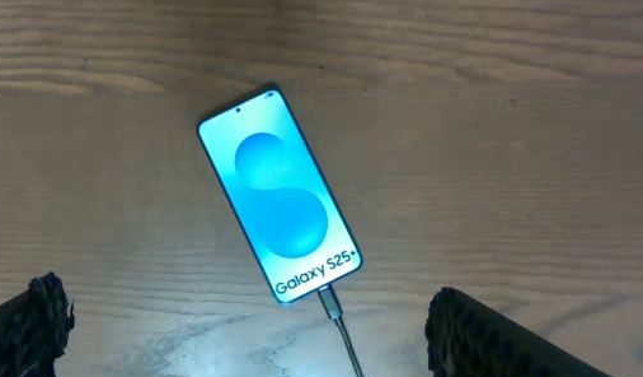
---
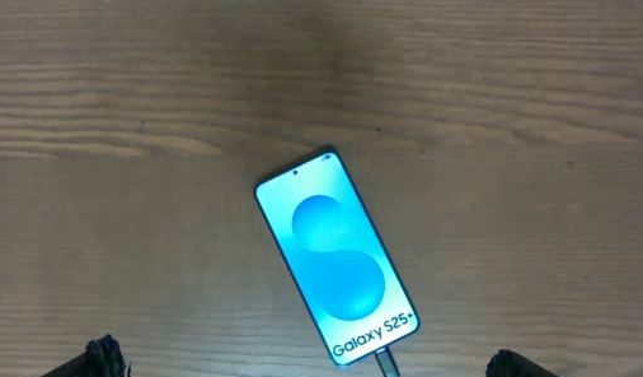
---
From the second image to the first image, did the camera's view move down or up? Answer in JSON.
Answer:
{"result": "down"}
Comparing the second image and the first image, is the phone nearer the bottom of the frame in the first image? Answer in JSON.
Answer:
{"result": "no"}
